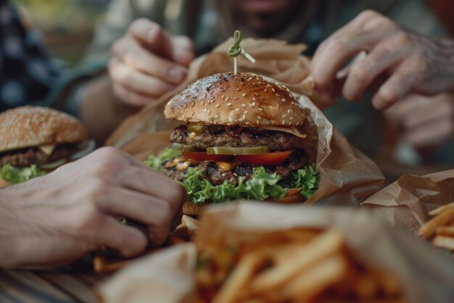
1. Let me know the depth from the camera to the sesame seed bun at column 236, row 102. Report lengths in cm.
The range from the camera to the sesame seed bun at column 236, row 102 is 56.2 centimetres.
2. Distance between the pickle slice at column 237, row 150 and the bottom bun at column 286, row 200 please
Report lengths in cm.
The straight-line distance between the pickle slice at column 237, row 150 and the bottom bun at column 286, row 200 is 5.7 centimetres.
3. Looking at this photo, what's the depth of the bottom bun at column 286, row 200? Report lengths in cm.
From where the picture was taken, the bottom bun at column 286, row 200 is about 56.1 centimetres away.
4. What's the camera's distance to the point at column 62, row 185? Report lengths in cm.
The z-distance from the camera to the point at column 62, row 185 is 46.3 centimetres.
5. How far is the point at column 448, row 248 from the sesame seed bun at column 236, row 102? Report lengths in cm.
Taking depth into account, the point at column 448, row 248 and the sesame seed bun at column 236, row 102 are 20.3 centimetres apart.
